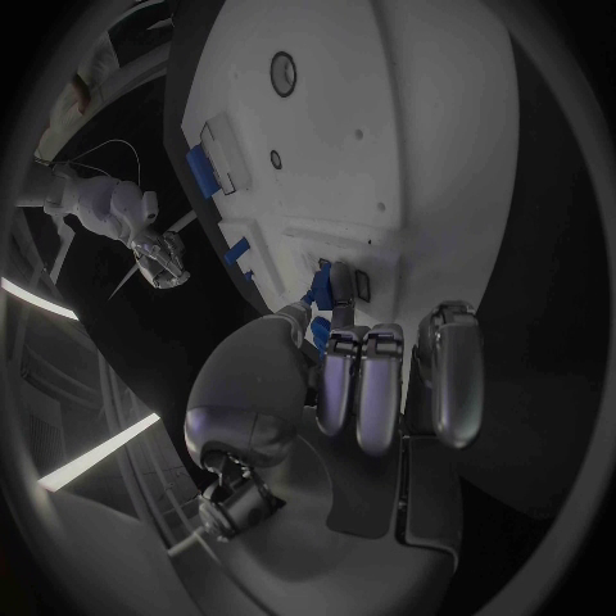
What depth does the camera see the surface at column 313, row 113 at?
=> 6.7 centimeters
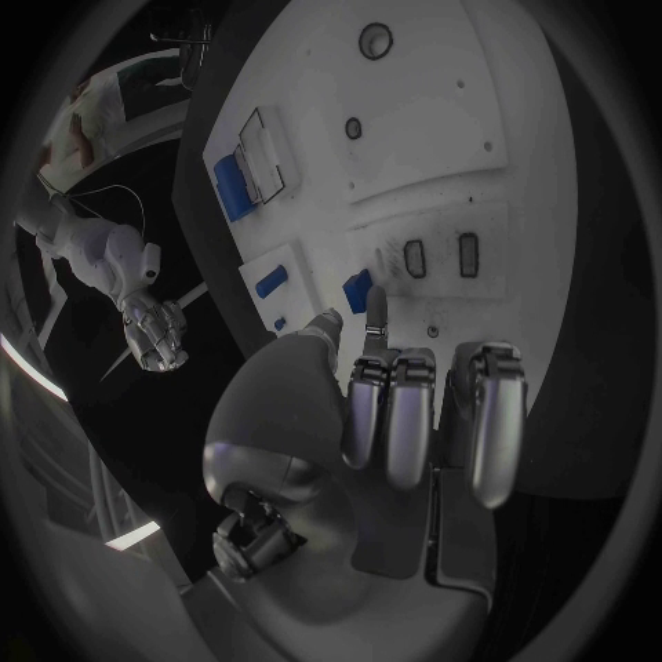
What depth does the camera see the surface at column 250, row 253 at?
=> 24.7 centimeters
